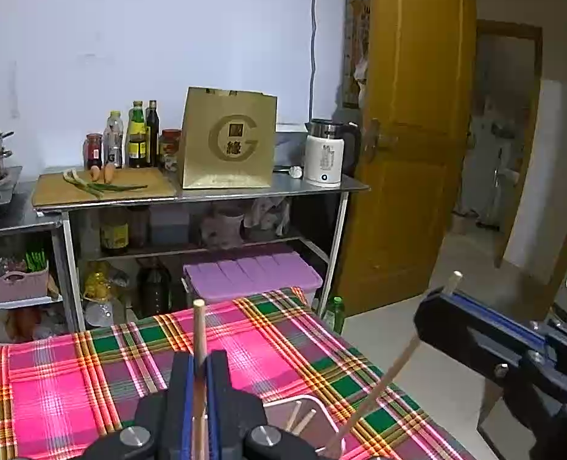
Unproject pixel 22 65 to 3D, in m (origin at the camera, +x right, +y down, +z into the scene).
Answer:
(-0.913, -0.651, 1.045)

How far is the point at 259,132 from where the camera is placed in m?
1.155

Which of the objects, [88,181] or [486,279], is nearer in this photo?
[88,181]

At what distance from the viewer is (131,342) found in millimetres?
514

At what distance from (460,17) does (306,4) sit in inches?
31.57

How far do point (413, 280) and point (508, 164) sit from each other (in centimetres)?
250.7

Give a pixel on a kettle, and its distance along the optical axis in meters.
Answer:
[324,160], 1.328 meters

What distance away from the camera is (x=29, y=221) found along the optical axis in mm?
872

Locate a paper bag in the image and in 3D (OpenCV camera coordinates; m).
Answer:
[231,139], at (-0.153, -0.280, 1.122)

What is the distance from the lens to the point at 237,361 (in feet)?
1.709

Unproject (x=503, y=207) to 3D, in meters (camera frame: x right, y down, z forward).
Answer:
(2.459, -0.300, 3.615)

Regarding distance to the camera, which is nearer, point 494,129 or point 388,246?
point 388,246

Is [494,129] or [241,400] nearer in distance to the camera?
[241,400]

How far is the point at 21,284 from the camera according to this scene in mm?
926

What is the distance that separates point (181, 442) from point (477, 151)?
157.50 inches

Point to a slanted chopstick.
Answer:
(385, 384)

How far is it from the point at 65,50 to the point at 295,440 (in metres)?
1.494

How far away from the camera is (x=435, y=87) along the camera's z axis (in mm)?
1601

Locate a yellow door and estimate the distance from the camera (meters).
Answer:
(410, 120), 1.581 meters

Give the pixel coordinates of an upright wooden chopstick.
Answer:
(199, 327)

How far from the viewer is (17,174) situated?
1.038 meters

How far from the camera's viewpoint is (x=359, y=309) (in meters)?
1.867
